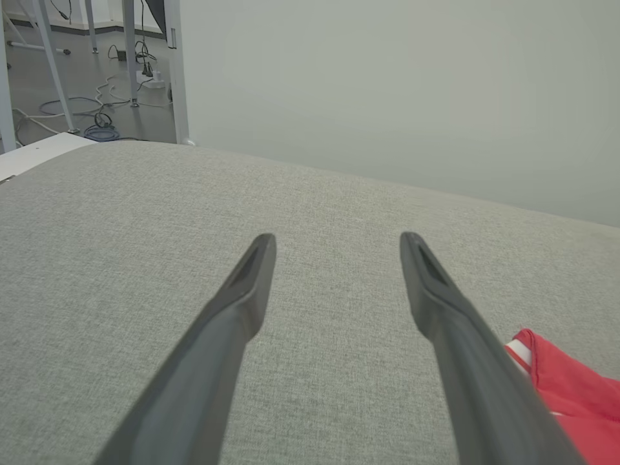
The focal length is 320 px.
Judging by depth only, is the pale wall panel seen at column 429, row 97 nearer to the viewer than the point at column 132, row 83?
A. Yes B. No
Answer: A.
